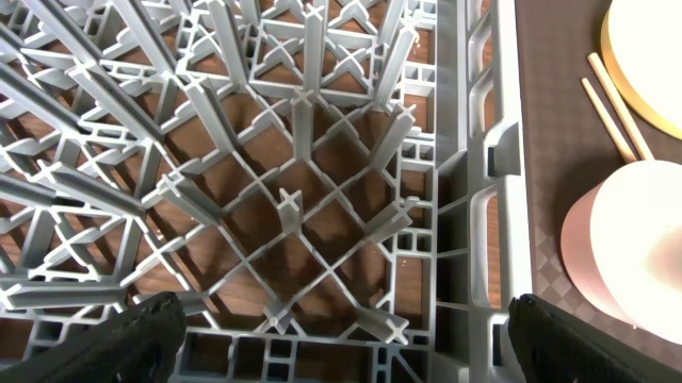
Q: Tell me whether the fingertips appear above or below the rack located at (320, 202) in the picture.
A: below
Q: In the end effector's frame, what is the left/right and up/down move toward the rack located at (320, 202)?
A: left 0.015 m / down 0.038 m
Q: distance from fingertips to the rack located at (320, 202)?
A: 0.144 m
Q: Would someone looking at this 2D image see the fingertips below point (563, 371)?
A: no
